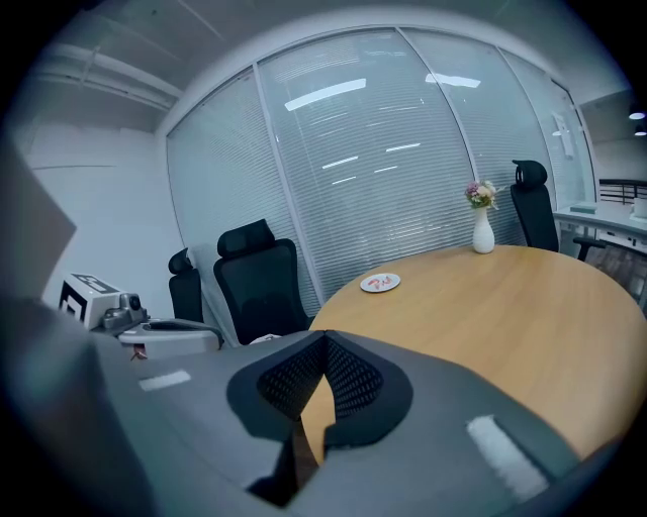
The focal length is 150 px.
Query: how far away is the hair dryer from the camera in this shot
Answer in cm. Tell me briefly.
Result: This photo doesn't show any hair dryer.
Query: Find the depth of the spot at pixel <370, 152>. Answer in cm. Tell me briefly.
Result: Roughly 70.3cm.
Query: Locate a plate and estimate the distance from the camera (cm).
Result: <381, 284>, 55.2cm
